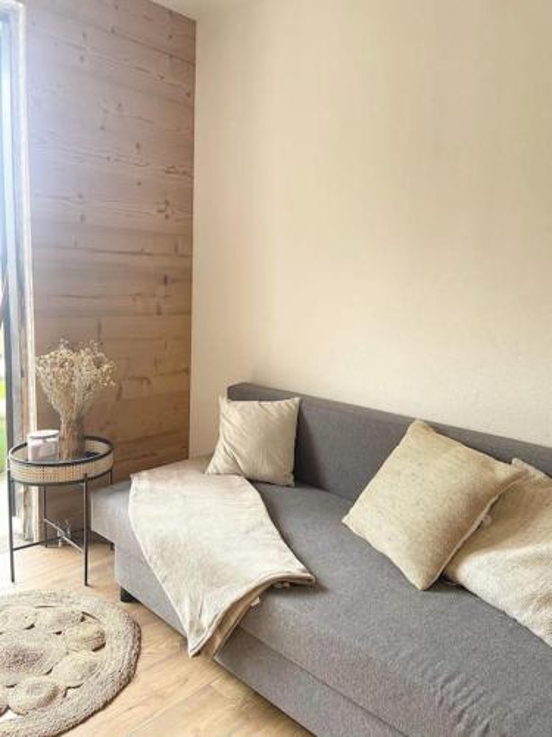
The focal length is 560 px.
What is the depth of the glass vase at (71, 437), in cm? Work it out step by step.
Opposite edges: (71, 420), (71, 459)
True size ≈ 17.2 cm
Apparent size = 459 − 420 = 39 px
Distance from the camera = focal length × true size ÷ apparent size = 560 × 17.2 ÷ 39 = 247.0 cm
